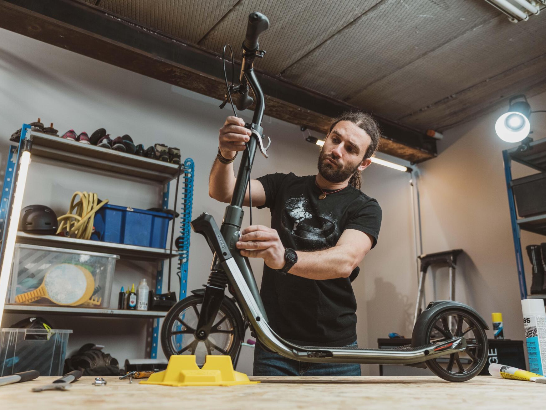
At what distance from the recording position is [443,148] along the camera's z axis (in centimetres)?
402

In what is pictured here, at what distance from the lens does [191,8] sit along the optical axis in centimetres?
260

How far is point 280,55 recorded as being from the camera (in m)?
3.04

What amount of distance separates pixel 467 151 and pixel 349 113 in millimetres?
2604

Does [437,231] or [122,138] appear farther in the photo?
[437,231]

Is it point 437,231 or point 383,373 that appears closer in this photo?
point 383,373

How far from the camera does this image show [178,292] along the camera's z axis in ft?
9.97

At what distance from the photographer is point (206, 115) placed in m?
3.47

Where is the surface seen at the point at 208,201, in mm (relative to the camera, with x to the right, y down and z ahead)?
(-492, -26, 3333)

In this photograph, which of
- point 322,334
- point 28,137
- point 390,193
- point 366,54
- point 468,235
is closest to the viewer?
point 322,334

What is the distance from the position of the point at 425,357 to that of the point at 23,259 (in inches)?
83.3

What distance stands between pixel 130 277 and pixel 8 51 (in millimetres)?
1611

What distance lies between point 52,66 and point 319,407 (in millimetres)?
3058

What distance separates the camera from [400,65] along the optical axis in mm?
3122

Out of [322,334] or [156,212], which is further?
[156,212]

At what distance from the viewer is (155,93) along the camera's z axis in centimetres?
326

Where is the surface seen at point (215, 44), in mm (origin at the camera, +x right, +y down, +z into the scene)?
(-386, -1077, 2924)

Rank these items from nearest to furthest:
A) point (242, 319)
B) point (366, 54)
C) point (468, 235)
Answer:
point (242, 319) < point (366, 54) < point (468, 235)

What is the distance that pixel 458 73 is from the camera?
3209 millimetres

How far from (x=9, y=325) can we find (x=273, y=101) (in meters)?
2.17

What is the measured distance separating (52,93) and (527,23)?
3.05 meters

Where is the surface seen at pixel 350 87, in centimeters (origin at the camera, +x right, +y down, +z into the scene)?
(61, -92, 343)

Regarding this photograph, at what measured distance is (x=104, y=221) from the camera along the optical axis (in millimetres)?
2603
